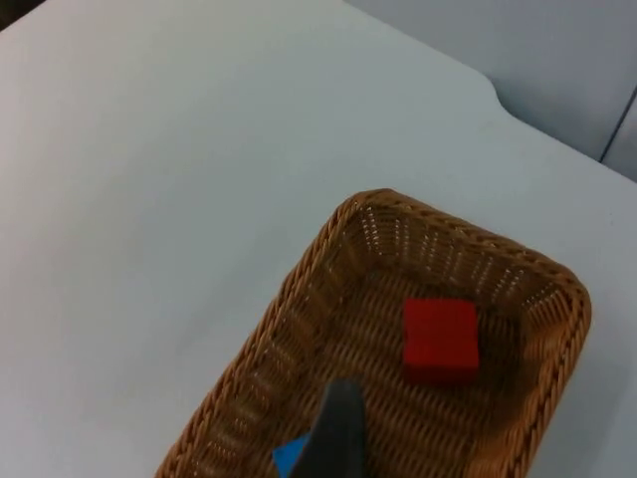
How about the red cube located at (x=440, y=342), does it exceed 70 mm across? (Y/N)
N
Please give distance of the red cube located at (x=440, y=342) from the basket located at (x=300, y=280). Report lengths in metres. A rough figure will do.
0.11 m
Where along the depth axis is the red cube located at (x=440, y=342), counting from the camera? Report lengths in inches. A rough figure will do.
16 in
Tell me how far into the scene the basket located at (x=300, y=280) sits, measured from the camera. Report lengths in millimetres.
439 mm
